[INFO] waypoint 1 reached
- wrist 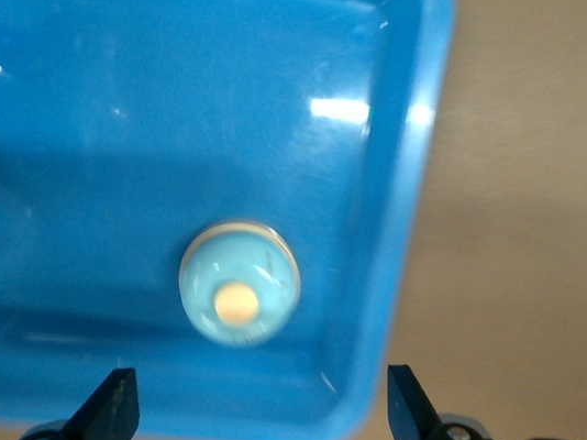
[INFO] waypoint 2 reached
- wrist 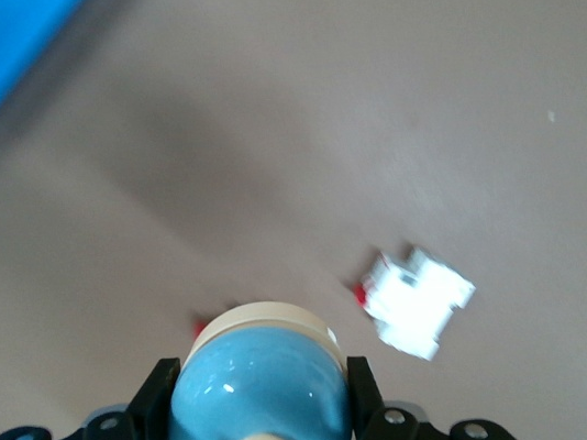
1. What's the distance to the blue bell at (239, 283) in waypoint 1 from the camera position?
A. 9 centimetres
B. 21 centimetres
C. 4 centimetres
B
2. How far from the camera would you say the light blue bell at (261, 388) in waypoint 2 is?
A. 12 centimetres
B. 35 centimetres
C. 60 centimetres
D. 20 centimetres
A
